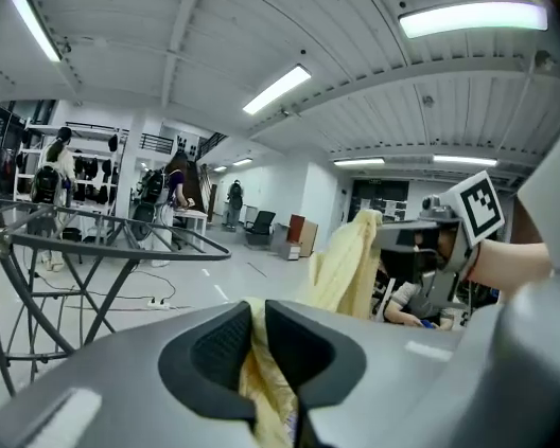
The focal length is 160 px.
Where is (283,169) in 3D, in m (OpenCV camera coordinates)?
(0.124, -1.540, 4.434)

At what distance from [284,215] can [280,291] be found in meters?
2.536

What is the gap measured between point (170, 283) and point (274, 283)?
137.9 cm

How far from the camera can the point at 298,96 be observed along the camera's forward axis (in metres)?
2.167

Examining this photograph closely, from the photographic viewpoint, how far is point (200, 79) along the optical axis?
1792 millimetres

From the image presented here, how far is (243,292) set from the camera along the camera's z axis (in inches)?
70.46

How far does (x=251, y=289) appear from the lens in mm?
1911

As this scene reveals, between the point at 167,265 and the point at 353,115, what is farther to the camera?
the point at 353,115

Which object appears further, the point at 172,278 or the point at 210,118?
the point at 210,118

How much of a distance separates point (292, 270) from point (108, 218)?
279.2cm

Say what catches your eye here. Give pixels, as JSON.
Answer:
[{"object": "garment", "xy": [342, 269]}]

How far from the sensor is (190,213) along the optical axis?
7.553ft

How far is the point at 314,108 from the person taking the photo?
215.7 centimetres

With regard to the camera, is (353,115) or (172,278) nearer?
(172,278)

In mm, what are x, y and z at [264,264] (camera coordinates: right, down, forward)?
(-283, 766, 2964)

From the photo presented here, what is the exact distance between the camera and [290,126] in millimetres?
3155

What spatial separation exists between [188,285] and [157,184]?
127.9 centimetres

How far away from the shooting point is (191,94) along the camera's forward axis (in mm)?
2143
